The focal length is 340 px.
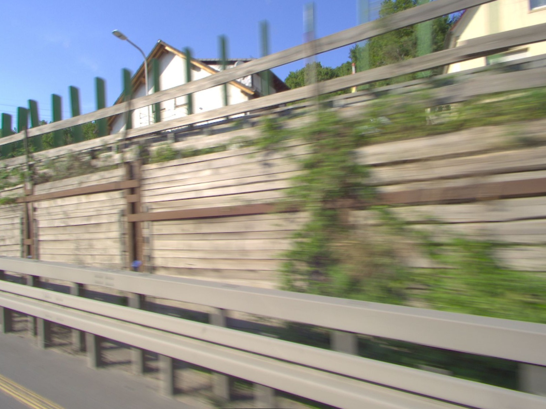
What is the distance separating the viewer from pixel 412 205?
116 inches

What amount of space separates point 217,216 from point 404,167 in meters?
2.03

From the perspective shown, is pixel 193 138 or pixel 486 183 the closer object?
pixel 486 183

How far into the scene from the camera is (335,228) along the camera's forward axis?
323 centimetres

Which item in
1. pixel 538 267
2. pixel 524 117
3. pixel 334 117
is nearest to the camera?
pixel 538 267

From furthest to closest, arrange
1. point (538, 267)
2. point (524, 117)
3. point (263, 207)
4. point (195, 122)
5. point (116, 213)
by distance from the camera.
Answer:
point (116, 213) → point (195, 122) → point (263, 207) → point (524, 117) → point (538, 267)

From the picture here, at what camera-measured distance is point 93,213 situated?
16.5 feet

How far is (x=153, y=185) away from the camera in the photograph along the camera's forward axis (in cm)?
448

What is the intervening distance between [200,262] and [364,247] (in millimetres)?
2001

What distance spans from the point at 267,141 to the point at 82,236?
11.5ft

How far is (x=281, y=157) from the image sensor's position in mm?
3585

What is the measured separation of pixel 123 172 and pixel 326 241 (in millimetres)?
3219

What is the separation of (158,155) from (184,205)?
2.85 feet

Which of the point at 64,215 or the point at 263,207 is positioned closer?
the point at 263,207

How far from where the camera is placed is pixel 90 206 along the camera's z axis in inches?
200

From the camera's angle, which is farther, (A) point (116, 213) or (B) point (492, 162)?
(A) point (116, 213)

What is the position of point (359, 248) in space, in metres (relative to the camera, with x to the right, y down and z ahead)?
(0.76, 0.37, 2.99)

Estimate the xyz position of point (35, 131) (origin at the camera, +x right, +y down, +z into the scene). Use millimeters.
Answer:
(-4643, -1369, 6322)

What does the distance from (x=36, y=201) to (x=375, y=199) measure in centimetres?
610

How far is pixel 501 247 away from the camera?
2.63 m

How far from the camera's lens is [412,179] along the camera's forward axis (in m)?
2.94

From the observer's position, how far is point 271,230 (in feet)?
11.9

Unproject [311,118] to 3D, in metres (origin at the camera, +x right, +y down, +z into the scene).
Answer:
(0.39, -0.85, 3.48)
